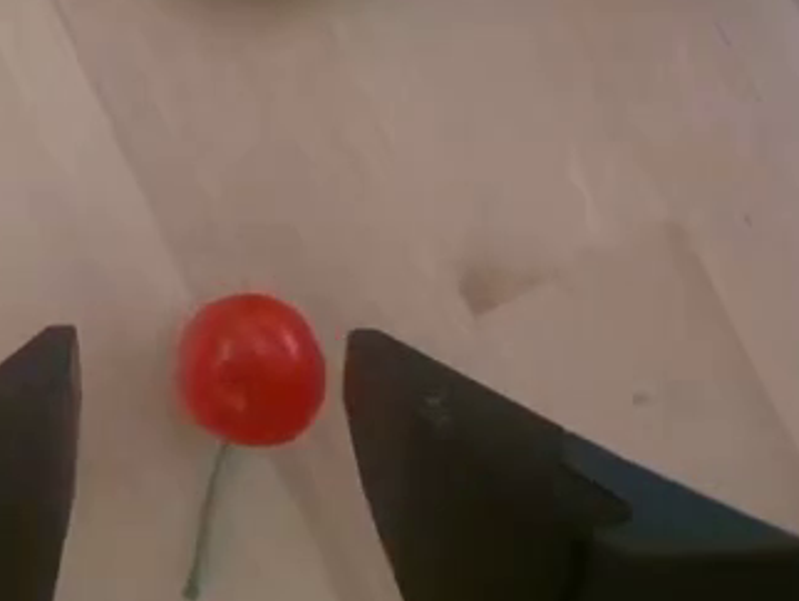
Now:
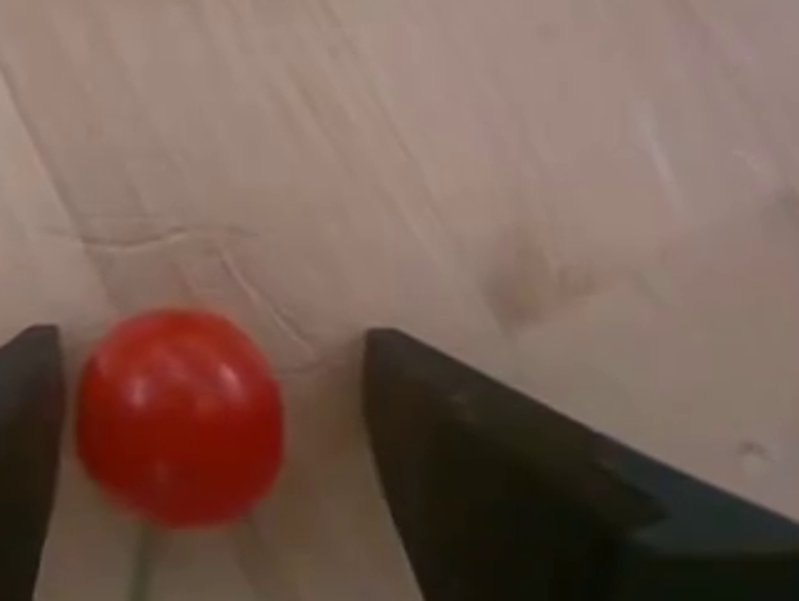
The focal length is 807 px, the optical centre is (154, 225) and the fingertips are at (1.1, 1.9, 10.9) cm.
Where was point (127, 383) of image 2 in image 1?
[216, 343]
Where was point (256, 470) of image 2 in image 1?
[305, 407]
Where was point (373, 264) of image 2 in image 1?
[379, 264]
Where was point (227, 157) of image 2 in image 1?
[274, 186]
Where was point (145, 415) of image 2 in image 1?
[230, 365]
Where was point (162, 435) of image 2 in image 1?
[243, 378]
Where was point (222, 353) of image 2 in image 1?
[282, 323]
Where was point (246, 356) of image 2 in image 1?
[299, 325]
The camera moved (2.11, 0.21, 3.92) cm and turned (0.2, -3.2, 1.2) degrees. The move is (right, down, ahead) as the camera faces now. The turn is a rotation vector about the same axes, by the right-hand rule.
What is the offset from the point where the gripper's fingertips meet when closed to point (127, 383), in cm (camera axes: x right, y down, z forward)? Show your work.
In image 1: (216, 343)
Lens distortion: small
Corrected for the turn = (216, 343) rotated by (-0.2, 3.2, -1.2) degrees = (264, 345)
Parallax in x = 264 - 127 = 137 px
Pixels from centre = 264 - 154 = 110 px
Depth = (focal length * move right - pixels from centre * move ahead) / parallax = (807 * 2.11 - 110 * 3.92) / 137 = (1702.77 - 431.2) / 137 = 1271.57 / 137 = 9.3 cm
Right of the camera = (x - centre x) * depth / focal length = (127 - 154) * 9.3 / 807 = -0.3 cm
Down from the camera = (y - centre y) * depth / focal length = (383 - 225) * 9.3 / 807 = 1.8 cm
From the fingertips = (right, down, depth) - fingertips = (-0.3, 1.8, 9.3) - (1.1, 1.9, 10.9) = (-1.4, -0.1, -1.6) cm
Would closing now pinch that exact spot? yes
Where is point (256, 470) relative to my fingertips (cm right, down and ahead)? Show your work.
In image 1: (305, 407)
Lens distortion: small
Corrected for the turn = (305, 407) rotated by (-0.2, 3.2, -1.2) degrees = (356, 408)
Parallax in x = 356 - 256 = 100 px
Pixels from centre = 356 - 154 = 202 px
Depth = (focal length * move right - pixels from centre * move ahead) / parallax = (807 * 2.11 - 202 * 3.92) / 100 = (1702.77 - 791.84) / 100 = 910.93 / 100 = 9.1 cm
Right of the camera = (x - centre x) * depth / focal length = (256 - 154) * 9.1 / 807 = 1.2 cm
Down from the camera = (y - centre y) * depth / focal length = (470 - 225) * 9.1 / 807 = 2.8 cm
From the fingertips = (right, down, depth) - fingertips = (1.2, 2.8, 9.1) - (1.1, 1.9, 10.9) = (0.1, 0.9, -1.8) cm
Would closing now pinch that exact spot? yes
